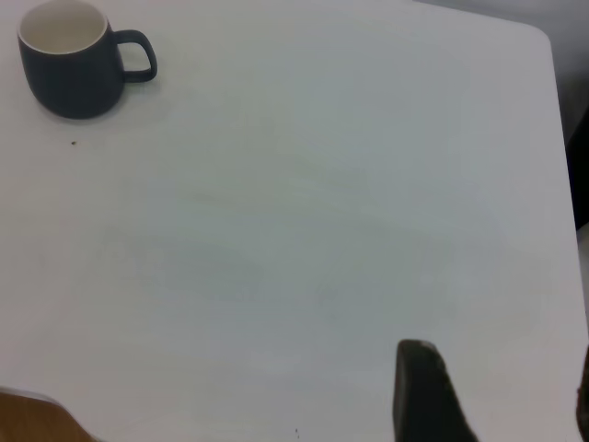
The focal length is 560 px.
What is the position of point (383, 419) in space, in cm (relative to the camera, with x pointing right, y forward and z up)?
(7.4, 44.7, -15.4)

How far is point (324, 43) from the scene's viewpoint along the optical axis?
65.3cm

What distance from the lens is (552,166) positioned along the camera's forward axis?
1.947 ft

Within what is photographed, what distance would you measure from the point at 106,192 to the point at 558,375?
0.431 metres

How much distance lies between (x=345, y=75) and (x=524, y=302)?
307 mm

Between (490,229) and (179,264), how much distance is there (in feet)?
0.976

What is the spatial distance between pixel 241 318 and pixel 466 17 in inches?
18.93

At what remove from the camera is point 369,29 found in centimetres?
67.3

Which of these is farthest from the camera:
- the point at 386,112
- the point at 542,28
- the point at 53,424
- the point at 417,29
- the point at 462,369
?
the point at 542,28

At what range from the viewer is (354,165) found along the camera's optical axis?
57.0cm

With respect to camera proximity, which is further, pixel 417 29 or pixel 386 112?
pixel 417 29

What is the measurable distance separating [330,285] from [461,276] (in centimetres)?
12.3

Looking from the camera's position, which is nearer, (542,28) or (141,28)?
(141,28)

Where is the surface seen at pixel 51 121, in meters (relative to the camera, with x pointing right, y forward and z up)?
(-0.237, 0.561, 0.104)

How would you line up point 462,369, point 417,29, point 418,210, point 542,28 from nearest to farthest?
point 462,369
point 418,210
point 417,29
point 542,28

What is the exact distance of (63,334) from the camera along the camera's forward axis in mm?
456

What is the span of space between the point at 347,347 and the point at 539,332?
173 millimetres

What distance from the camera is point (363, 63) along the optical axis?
64.4 cm

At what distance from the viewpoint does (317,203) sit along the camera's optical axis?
1.779 feet

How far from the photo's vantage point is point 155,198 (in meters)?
0.528

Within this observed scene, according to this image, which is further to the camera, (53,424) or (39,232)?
(39,232)

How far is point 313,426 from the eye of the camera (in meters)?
0.439

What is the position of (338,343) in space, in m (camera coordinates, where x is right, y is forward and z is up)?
(0.041, 0.474, -0.100)
